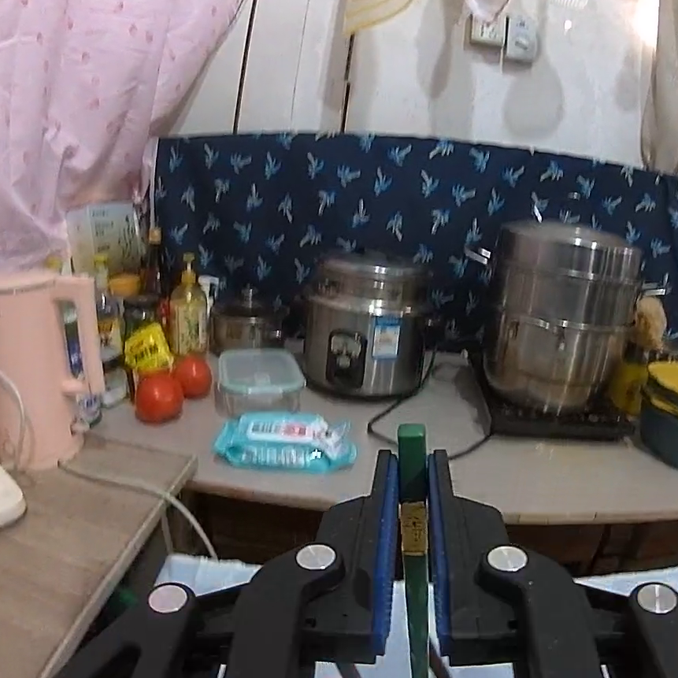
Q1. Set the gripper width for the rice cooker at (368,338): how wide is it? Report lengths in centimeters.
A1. 21.7 cm

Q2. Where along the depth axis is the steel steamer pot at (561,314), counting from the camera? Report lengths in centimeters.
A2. It's roughly 78.1 cm from the lens.

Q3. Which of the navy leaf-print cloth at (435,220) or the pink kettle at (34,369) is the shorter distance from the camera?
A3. The pink kettle sits closer.

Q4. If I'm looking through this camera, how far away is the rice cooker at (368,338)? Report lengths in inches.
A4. Looks like 33.8 in.

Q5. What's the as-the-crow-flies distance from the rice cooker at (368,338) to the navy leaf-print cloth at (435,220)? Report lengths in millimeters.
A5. Roughly 376 mm.

